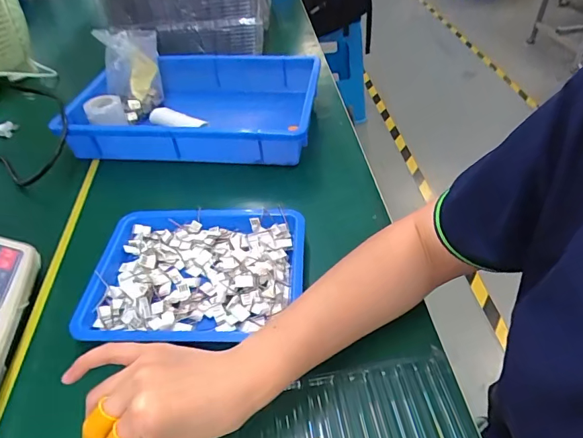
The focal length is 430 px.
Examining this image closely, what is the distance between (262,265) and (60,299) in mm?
232

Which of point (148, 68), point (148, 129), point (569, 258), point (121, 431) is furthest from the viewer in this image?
point (148, 68)

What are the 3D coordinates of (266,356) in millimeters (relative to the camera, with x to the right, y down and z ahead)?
(-19, 101, 318)

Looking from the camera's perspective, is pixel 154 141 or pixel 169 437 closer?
pixel 169 437

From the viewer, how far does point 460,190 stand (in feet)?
1.122

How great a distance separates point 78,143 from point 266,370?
475mm

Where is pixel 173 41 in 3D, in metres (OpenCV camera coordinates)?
(-0.234, -0.352, 0.855)

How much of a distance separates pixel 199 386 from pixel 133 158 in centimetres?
43.6

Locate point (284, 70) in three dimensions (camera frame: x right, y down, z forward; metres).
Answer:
(-0.012, -0.249, 0.721)

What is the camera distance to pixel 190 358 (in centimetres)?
31.7

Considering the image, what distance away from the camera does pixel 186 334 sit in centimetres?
39.0

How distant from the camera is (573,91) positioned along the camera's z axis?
24.5cm

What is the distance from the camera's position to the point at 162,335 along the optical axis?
0.392m

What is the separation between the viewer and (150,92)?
0.739 meters

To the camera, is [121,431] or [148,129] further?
[148,129]

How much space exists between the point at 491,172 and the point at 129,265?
374 millimetres

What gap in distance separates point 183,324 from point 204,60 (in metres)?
0.505

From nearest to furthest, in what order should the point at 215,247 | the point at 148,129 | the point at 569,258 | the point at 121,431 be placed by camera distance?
the point at 569,258
the point at 121,431
the point at 215,247
the point at 148,129

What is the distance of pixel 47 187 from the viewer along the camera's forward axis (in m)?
0.649

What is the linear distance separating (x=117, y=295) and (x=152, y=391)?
0.186 metres

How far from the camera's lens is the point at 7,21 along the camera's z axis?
30.00 inches

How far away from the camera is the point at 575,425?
0.675 ft

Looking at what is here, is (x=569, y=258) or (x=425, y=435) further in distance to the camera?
(x=425, y=435)
